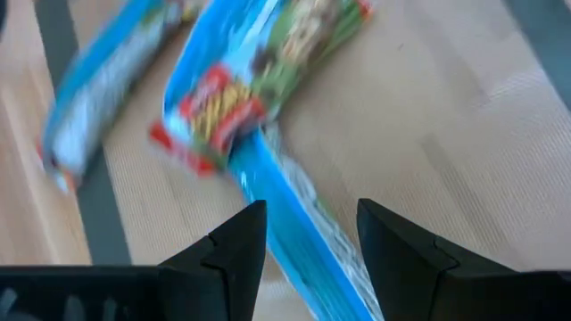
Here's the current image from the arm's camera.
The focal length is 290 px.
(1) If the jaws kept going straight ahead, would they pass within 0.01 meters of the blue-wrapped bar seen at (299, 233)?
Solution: no
